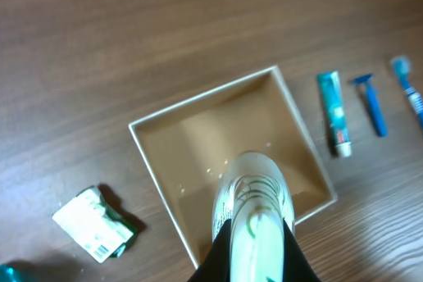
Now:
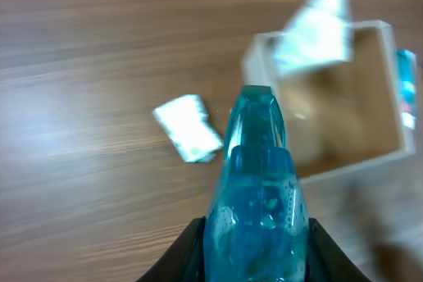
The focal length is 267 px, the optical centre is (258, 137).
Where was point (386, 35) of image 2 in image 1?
[281, 81]
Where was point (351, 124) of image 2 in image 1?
[282, 167]
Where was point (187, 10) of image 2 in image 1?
[71, 95]
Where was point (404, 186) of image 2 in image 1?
[358, 217]
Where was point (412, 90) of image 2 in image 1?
[343, 115]
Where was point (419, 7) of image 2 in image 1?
[333, 22]
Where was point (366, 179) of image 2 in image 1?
[313, 222]
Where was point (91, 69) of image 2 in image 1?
out of view
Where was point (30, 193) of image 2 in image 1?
out of view
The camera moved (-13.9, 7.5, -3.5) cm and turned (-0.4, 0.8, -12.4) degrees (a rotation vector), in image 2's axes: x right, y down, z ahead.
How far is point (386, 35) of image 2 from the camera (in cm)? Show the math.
Match in image 1: (281, 81)
Lens distortion: small
With the camera's turn undone = (281, 81) rotated by (0.4, -0.8, 12.4) degrees = (289, 85)
Disparity in x = 289 - 386 = -97 px
Pixels from centre = 289 - 258 = 31 px
Depth = (focal length * move right - pixels from centre * move ahead) / disparity = (267 * (-13.9) - 31 * (-3.5)) / (-97) = (-3711.3 - (-108.5)) / (-97) = -3602.8 / (-97) = 37.1 cm
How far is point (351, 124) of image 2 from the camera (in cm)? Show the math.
Match in image 1: (282, 167)
Lens distortion: small
With the camera's turn undone = (282, 167) rotated by (0.4, -0.8, 12.4) degrees = (271, 169)
Disparity in x = 271 - 351 = -80 px
Pixels from centre = 271 - 258 = 13 px
Depth = (focal length * move right - pixels from centre * move ahead) / disparity = (267 * (-13.9) - 13 * (-3.5)) / (-80) = (-3711.3 - (-45.5)) / (-80) = -3665.8 / (-80) = 45.8 cm
